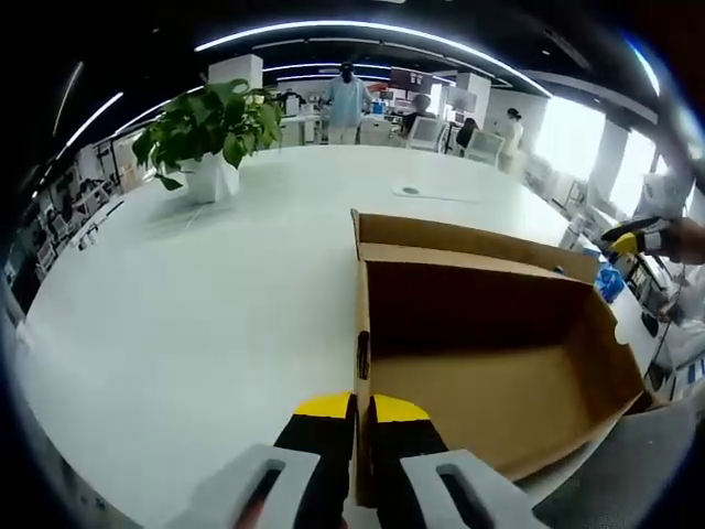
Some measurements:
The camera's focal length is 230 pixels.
the potted plant seen at (209, 127) depth (from camera) (m): 0.290
distant one of pixel (220, 148), the brown cardboard shoe box seen at (496, 375): pixel (220, 148)
pixel (507, 282) distance to camera (m): 0.169
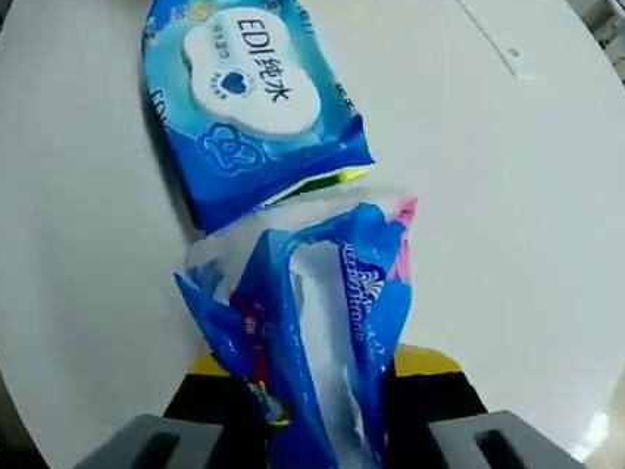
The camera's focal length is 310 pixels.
the soft tissue pack seen at (302, 363) depth (from camera) (m): 0.071
distant one of pixel (290, 38), pixel (399, 6): pixel (399, 6)
the white table seen at (515, 202) distance to camera (m): 0.228
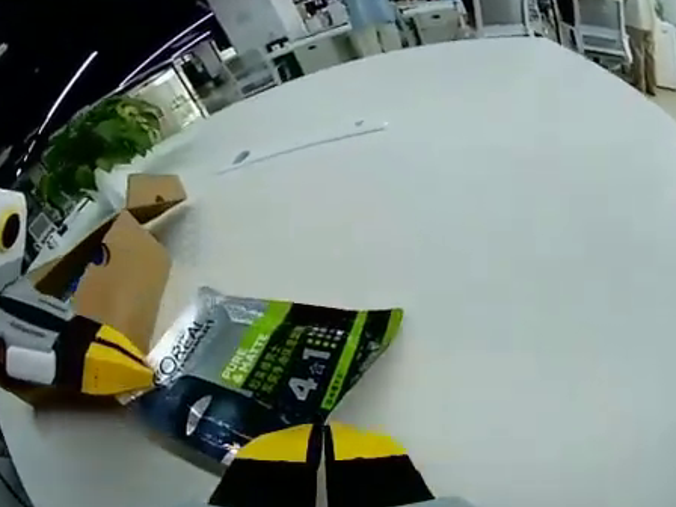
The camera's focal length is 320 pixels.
the table seen at (560, 233) depth (from camera) (m): 0.181
distant one of pixel (491, 287), the box seen at (124, 267): box seen at (124, 267)
pixel (119, 340) distance to camera (m): 0.165
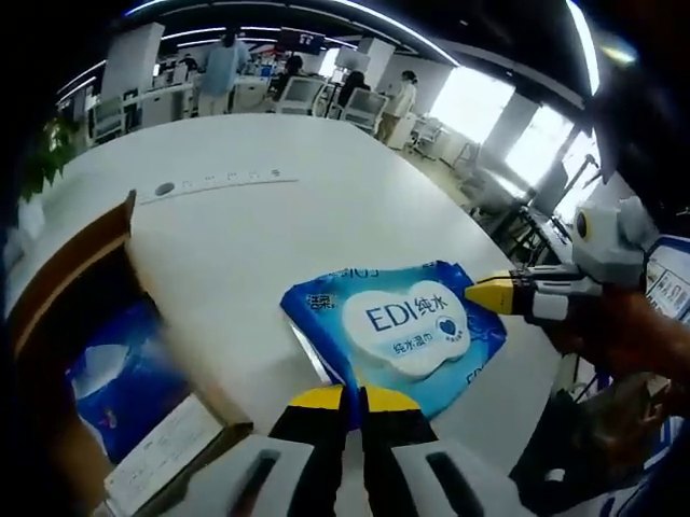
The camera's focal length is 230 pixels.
the wipes pack seen at (404, 323) depth (from camera) (m): 0.144
distant one of pixel (308, 277), pixel (249, 294): pixel (308, 277)
the counter seen at (270, 232) distance to camera (m): 0.274
